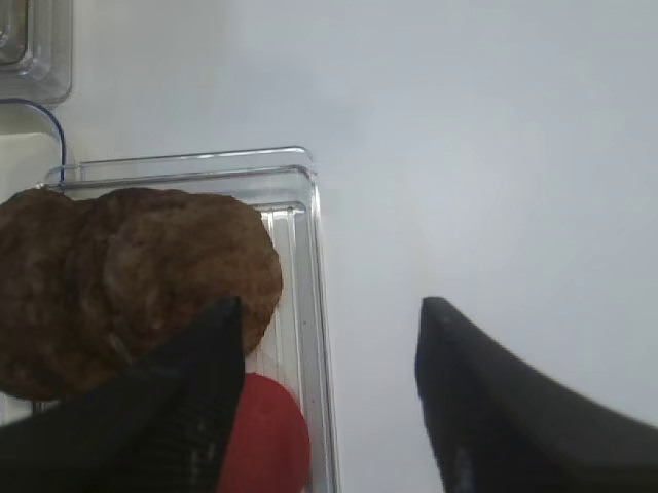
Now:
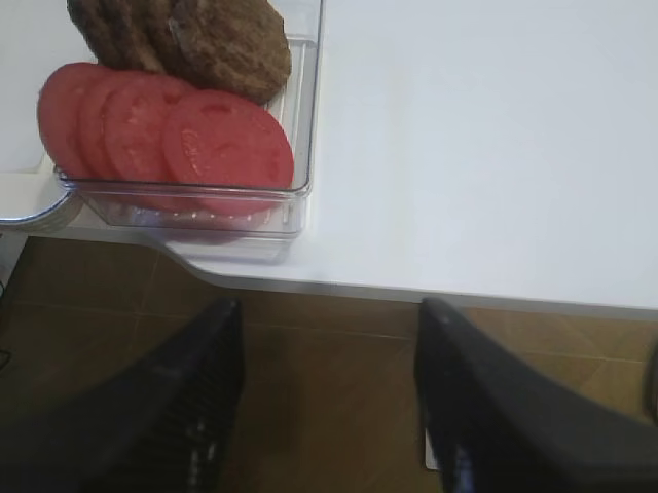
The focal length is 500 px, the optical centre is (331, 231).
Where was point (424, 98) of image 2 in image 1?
[457, 281]
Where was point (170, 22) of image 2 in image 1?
[112, 338]
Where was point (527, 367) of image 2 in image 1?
on the gripper
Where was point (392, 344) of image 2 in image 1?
hidden
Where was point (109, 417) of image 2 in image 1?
on the gripper
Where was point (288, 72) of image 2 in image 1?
[280, 287]
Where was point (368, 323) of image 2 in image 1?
hidden
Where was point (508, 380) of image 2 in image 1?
on the gripper
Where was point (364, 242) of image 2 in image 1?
out of view
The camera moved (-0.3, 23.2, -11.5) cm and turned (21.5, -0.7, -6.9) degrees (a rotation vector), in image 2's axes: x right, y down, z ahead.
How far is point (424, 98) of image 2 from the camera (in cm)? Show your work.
In image 1: (457, 281)
Lens distortion: small
Without the rotation = (457, 281) rotated by (-21.5, 0.7, 6.9) degrees = (460, 506)
Parallax in y = 506 − 98 = 408 px
Pixels from centre = 506 − 231 = 275 px
Depth = (focal length × move down − pixels from centre × move ahead) / parallax = (500 × 23.2 − 275 × (-11.5)) / 408 = (11600 − (-3162.5)) / 408 = 14762.5 / 408 = 36.2 cm
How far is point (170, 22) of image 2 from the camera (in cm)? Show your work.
In image 1: (112, 338)
Lens distortion: small
Without the rotation = (112, 338) rotated by (-21.5, 0.7, 6.9) degrees = (60, 527)
Parallax in y = 527 − 22 = 505 px
Pixels from centre = 527 − 231 = 296 px
Depth = (focal length × move down − pixels from centre × move ahead) / parallax = (500 × 23.2 − 296 × (-11.5)) / 505 = (11600 − (-3404)) / 505 = 15004 / 505 = 29.7 cm
